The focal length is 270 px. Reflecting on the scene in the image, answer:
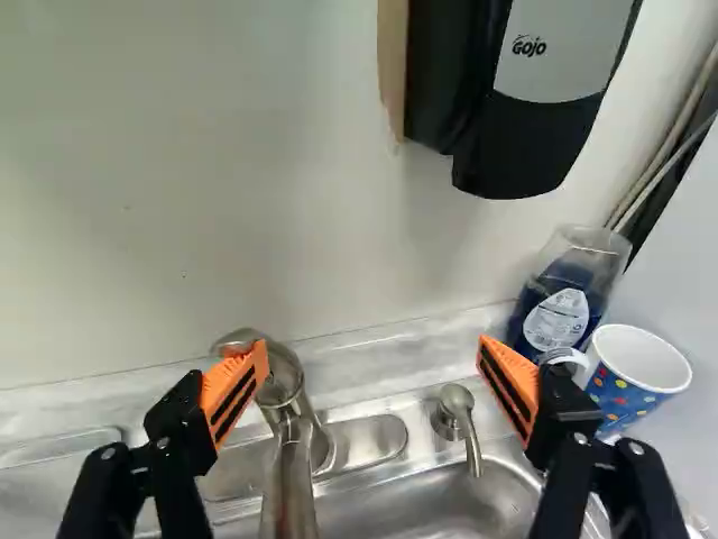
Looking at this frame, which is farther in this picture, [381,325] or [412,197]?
[381,325]

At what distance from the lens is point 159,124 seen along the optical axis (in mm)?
194

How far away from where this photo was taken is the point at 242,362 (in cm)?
14.8

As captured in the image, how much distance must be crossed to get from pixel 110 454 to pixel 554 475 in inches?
6.36

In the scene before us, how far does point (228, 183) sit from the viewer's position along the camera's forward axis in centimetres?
23.0

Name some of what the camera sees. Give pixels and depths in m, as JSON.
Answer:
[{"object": "spotted cup", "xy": [627, 398], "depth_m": 0.265}, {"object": "faucet", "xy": [290, 477], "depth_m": 0.168}]

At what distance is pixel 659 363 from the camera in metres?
0.269

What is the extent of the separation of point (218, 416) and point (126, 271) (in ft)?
0.736

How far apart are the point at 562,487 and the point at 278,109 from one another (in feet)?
0.885

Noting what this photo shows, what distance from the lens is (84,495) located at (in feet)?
0.271

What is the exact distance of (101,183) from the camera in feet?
0.684

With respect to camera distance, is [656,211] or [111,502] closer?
[111,502]

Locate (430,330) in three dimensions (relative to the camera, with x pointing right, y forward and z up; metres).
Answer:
(0.085, 0.383, -0.072)

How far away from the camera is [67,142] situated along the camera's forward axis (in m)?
0.187

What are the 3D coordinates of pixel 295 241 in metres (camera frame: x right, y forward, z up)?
(-0.078, 0.277, 0.040)

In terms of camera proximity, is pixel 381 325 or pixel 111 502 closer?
pixel 111 502

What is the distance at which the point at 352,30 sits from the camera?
18.7 centimetres

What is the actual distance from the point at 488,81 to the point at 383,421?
1.235 ft
